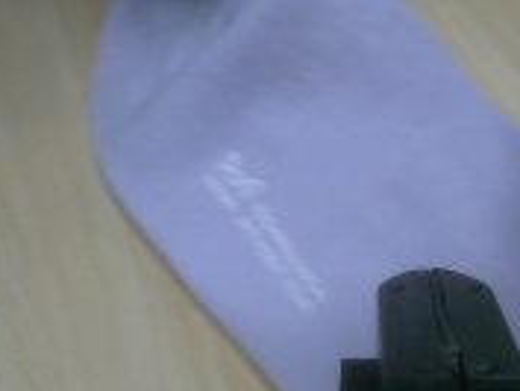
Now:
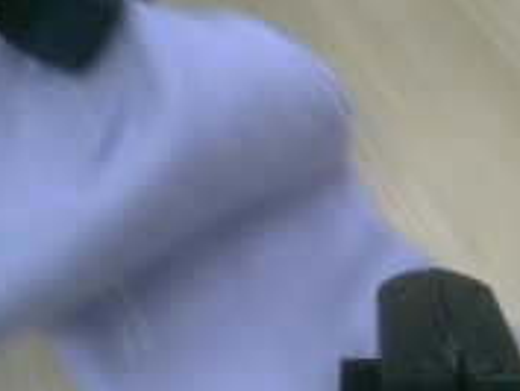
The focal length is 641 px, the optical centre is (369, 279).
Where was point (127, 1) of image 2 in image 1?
moved
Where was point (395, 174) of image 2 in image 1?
[452, 19]
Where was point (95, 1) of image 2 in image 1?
moved
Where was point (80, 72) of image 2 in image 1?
moved
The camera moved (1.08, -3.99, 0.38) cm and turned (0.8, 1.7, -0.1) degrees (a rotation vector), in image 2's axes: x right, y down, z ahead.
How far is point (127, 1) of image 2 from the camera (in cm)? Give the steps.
Same point in image 1: it moved, so can't triangulate
Depth by eye ≈ 10.1 cm
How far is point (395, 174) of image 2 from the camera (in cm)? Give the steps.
Same point in image 1: (452, 19)
Lens distortion: small
With the camera's turn undone = (452, 19) rotated by (-0.8, -1.7, 0.1) degrees = (433, 30)
Disparity in y = 30 - 174 = -144 px
Pixels from centre = 30 - 279 = -249 px
Depth = (focal length · move down - pixels from centre · move ahead) / disparity = (641 · (-3.99) - (-249) · 0.38) / (-144) = (-2557.59 - (-94.62)) / (-144) = -2462.97 / (-144) = 17.1 cm
